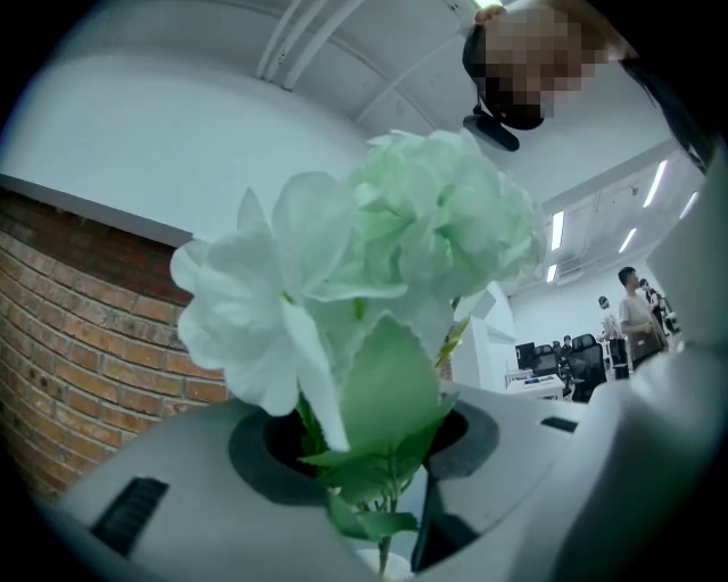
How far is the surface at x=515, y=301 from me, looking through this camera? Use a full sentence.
Along the camera's viewing axis, the surface at x=515, y=301 is 3.746 m out.
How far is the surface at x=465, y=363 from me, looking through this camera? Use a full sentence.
Along the camera's viewing axis, the surface at x=465, y=363 is 1.042 m out.
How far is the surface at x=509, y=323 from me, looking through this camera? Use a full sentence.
Along the camera's viewing axis, the surface at x=509, y=323 is 2.991 m out.
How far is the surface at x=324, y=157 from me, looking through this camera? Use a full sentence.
Along the camera's viewing axis, the surface at x=324, y=157 is 0.672 m out.
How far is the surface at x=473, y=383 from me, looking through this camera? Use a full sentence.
Along the camera's viewing axis, the surface at x=473, y=383 is 0.955 m out.
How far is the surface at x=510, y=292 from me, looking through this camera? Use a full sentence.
Along the camera's viewing axis, the surface at x=510, y=292 is 4.184 m out.
